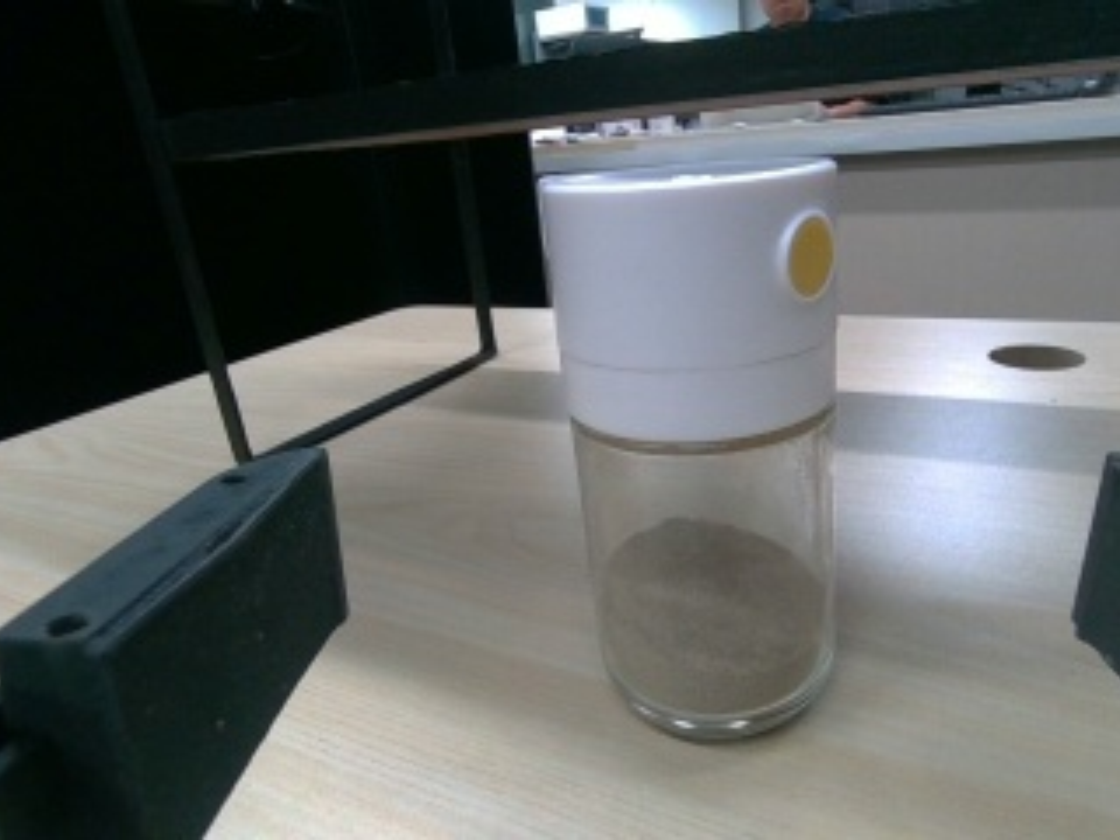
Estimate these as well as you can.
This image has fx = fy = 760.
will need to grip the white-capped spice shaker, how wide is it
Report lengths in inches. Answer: 2.8 inches.
